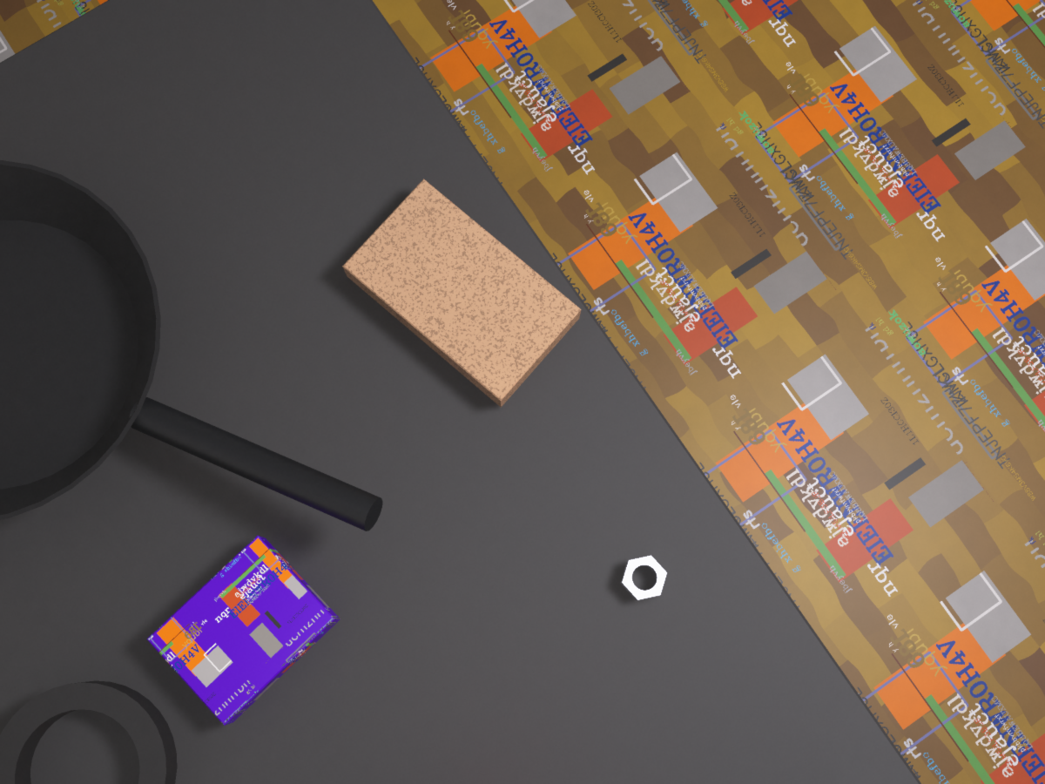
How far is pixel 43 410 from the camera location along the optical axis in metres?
0.78

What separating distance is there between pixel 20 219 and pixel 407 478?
1.056 ft

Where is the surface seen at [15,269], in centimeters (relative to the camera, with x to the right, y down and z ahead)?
(-34.6, -8.3, 80.3)

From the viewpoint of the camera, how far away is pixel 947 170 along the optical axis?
4.905 feet

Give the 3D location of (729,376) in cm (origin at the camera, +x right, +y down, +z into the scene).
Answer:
(25.3, -1.9, 144.0)

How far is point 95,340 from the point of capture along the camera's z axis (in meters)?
0.79

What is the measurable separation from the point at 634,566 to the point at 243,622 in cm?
24.9

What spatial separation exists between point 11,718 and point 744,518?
2.938 feet

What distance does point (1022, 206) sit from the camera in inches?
58.52

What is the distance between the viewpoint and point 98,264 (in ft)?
2.64

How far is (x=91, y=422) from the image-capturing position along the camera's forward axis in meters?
0.78

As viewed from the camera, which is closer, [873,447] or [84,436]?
[84,436]

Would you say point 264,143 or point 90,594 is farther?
point 264,143

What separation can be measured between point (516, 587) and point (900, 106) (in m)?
1.02

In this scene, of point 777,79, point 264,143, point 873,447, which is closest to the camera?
point 264,143

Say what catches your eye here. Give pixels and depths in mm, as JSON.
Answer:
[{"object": "nut", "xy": [656, 571], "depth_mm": 758}]

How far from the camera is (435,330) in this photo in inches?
30.54

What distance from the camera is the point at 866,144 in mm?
1501
